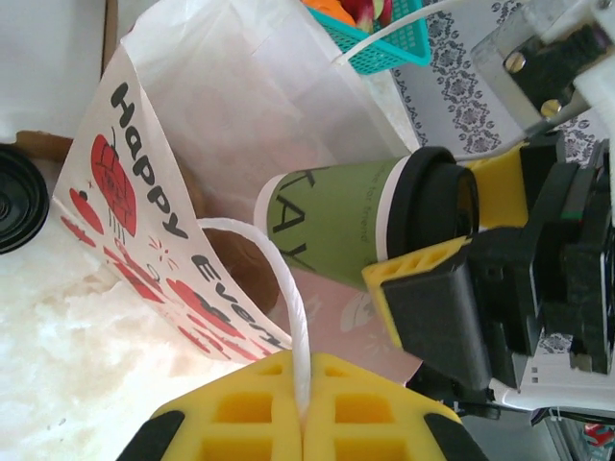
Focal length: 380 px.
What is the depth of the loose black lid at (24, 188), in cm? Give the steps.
True size ~ 7.2 cm
Edge pixels: (24, 156), (24, 244)
Size in pixels = 244 - 156 = 88 px
Distance = focal length * true size / size in pixels = 380 * 7.2 / 88 = 31.1 cm
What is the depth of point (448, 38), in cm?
70.2
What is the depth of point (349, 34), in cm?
49.4
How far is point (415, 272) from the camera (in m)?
0.144
